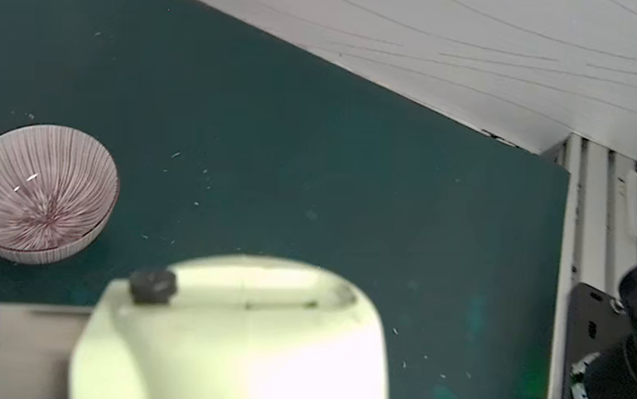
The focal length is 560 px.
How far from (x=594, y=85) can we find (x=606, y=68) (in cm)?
2.1

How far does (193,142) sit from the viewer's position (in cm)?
52.3

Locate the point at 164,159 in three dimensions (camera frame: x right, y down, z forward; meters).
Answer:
(-0.146, -0.036, 0.501)

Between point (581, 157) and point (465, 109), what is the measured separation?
0.439 feet

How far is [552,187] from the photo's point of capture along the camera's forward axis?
2.036 feet

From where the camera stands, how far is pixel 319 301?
75mm

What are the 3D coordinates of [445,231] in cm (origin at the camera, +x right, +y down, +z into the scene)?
(11.1, 2.5, 54.2)

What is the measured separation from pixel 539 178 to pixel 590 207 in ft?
0.172

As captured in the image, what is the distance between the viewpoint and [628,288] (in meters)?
0.403

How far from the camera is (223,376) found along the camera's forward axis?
0.210ft

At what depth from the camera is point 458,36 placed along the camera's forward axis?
2.140 ft

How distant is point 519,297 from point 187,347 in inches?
19.46

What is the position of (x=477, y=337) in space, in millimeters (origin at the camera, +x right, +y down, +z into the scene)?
(122, 100, 482)

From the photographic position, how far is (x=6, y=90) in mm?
497

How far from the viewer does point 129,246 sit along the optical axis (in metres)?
0.438

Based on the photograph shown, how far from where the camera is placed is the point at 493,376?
466mm
